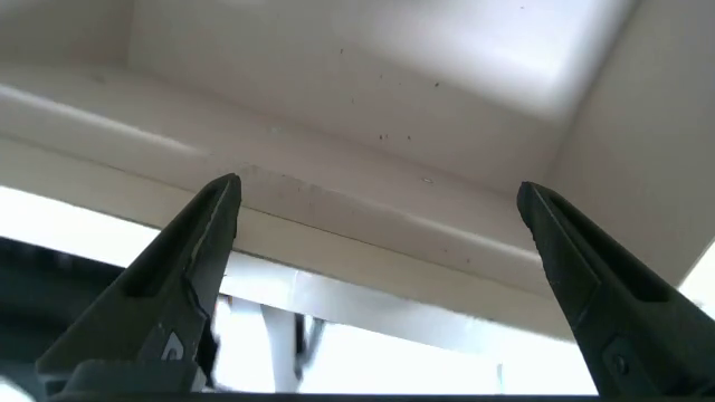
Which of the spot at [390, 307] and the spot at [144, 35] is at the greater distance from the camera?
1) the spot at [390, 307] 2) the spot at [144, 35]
2

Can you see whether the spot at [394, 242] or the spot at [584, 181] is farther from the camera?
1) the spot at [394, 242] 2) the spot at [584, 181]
2

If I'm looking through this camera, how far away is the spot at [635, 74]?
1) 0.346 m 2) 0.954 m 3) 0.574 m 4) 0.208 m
4

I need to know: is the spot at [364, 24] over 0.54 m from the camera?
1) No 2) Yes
1

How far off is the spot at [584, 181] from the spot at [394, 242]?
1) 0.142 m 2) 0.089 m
1

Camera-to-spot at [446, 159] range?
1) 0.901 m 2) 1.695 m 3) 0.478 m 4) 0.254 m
4

